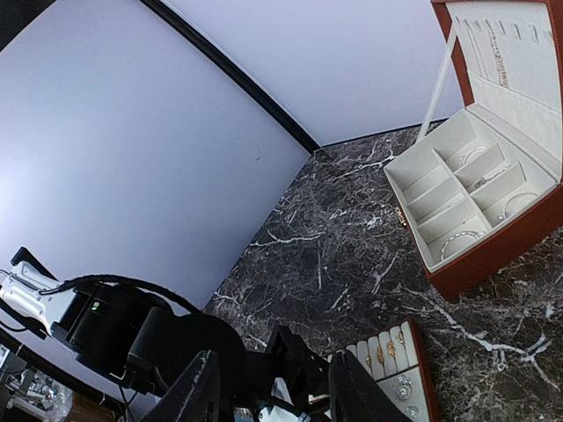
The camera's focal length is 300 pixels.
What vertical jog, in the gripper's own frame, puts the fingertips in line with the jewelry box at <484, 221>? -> Down 4.3 cm.
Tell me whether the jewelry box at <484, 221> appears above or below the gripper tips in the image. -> Above.
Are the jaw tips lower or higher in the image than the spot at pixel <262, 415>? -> Higher.
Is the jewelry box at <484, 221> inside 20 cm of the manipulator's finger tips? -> No.
